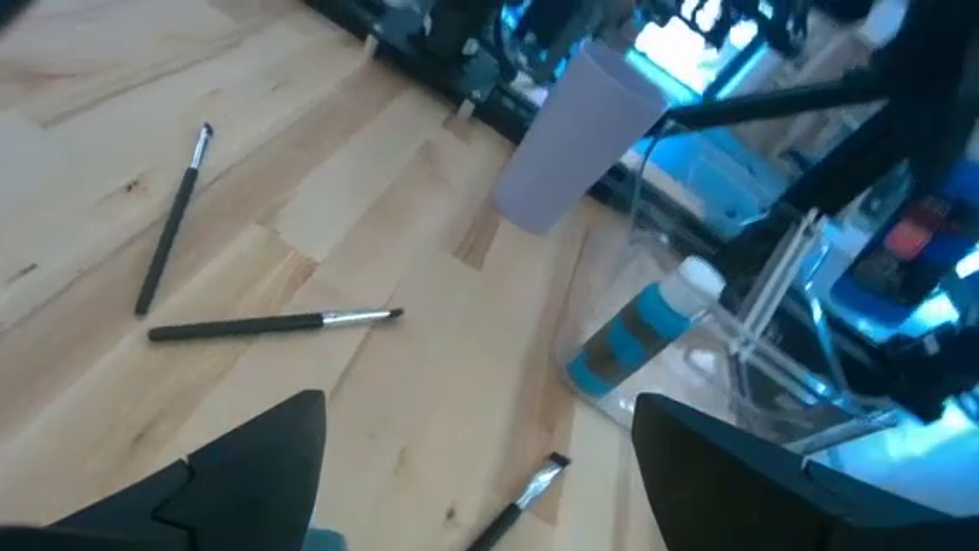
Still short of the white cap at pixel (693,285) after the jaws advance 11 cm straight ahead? yes
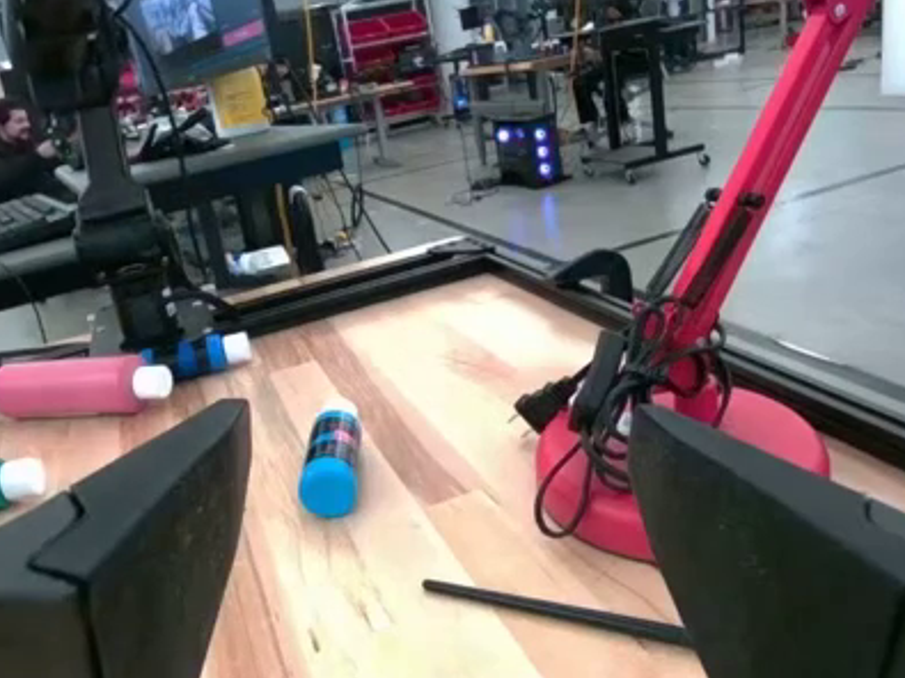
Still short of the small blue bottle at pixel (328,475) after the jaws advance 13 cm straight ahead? yes
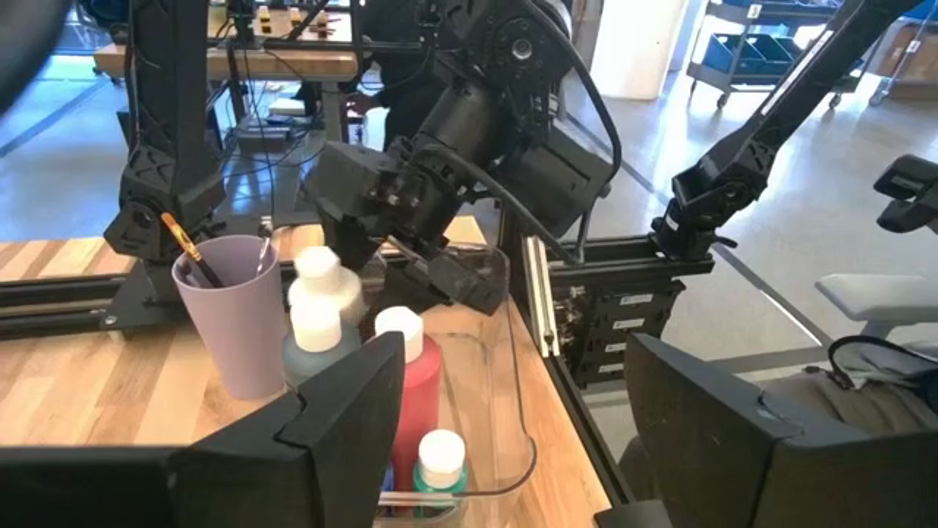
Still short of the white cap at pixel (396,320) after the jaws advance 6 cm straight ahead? yes
